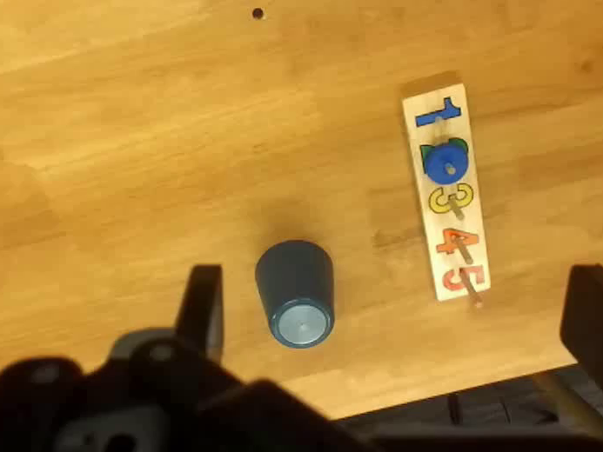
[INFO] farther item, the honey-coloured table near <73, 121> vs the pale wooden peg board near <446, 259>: pale wooden peg board
